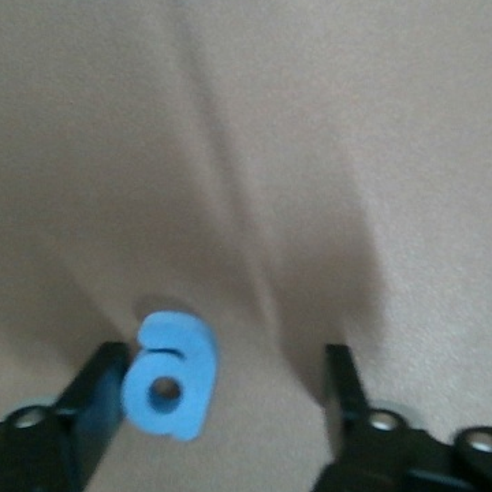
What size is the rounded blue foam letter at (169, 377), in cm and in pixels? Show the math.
Real span: about 3.4 cm
Edge pixels: (155, 434), (186, 313)
Apparent span = sqrt((186 - 155)^2 + (434 - 313)^2) = 125 px
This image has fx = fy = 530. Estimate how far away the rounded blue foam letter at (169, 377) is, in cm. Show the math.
Distance = focal length * real span / apparent span = 530 * 3.4 / 125 = 14.4 cm
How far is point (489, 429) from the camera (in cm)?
10.8
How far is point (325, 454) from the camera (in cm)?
15.7
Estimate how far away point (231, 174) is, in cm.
14.6
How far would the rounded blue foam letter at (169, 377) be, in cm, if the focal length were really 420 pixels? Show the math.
Distance = focal length * real span / apparent span = 420 * 3.4 / 125 = 11.4 cm
